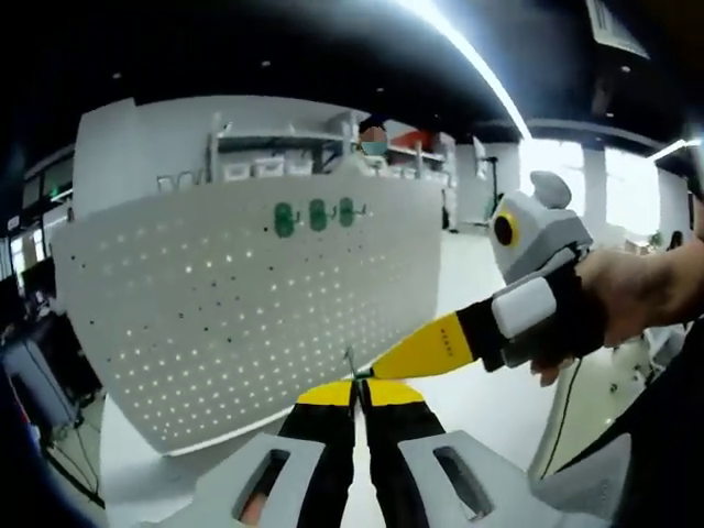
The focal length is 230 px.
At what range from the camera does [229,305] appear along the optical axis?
256mm

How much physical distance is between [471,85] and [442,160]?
1868mm

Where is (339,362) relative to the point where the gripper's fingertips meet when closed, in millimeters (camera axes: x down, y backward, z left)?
(121, -280, 28)

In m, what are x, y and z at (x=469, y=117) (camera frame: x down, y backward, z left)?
(-2.908, -3.397, -2.171)

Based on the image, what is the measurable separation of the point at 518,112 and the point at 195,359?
4.733 meters

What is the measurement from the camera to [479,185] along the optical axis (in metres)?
4.390

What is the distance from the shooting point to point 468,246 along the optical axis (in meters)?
1.457

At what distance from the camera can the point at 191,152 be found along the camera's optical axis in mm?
1893

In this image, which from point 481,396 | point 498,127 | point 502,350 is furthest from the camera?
point 498,127

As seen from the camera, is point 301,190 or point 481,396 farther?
point 481,396

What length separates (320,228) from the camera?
32.2cm

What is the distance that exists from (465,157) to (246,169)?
4706mm

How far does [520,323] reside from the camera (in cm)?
8.5

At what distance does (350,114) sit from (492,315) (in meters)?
3.182

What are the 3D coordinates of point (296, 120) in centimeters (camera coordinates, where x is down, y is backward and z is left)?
(-198.2, -259.7, 79.3)

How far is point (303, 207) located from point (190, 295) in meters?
0.181

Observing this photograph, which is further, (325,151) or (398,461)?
(325,151)

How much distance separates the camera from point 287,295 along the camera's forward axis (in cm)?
30.9

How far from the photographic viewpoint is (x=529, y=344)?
92mm

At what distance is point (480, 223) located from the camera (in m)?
2.036

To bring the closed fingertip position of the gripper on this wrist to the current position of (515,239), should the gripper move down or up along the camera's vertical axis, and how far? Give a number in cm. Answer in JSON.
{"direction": "up", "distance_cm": 7.2}

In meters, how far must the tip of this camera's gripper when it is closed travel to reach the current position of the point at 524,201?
0.158

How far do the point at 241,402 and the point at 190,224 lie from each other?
0.860 feet

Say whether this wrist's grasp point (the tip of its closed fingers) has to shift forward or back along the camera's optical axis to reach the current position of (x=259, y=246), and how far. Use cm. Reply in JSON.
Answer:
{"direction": "forward", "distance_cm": 14.4}

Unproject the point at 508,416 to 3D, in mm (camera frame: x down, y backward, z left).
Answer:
(255, -278, -264)

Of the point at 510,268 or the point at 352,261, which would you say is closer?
the point at 510,268

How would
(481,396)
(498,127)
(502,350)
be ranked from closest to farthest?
(502,350) < (481,396) < (498,127)
